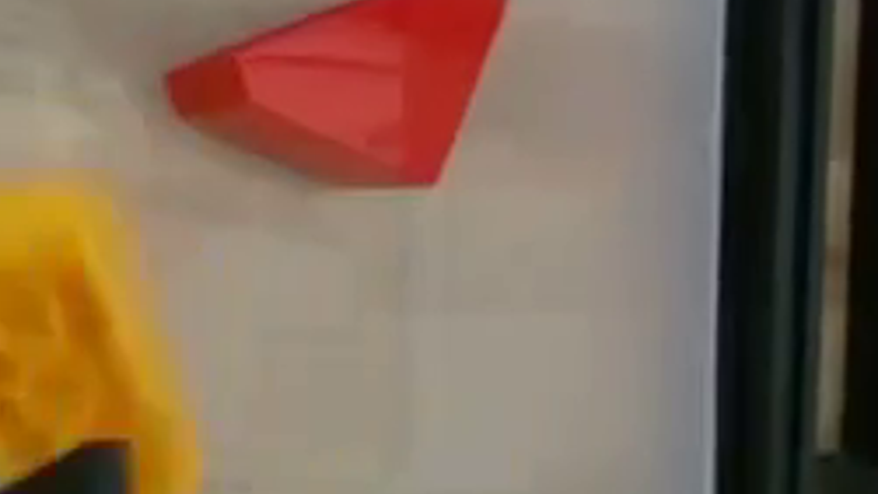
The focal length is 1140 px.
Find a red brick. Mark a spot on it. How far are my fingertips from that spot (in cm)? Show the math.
Where the fingertips would meet: pixel (474, 492), depth ≈ 10.9 cm
Red brick: pixel (348, 64), depth ≈ 21.1 cm
Forward = object depth - fingertip depth = 21.1 - 10.9 = 10.2 cm
Right of the fingertips ≈ -1.3 cm
Down from the fingertips ≈ -6.2 cm
Total distance = √(forward² + right² + down²) = √(10.2² + (-1.3)² + (-6.2)²) = 12.0 cm
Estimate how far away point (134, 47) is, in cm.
23.1
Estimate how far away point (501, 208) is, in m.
0.278
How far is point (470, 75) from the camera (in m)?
0.228
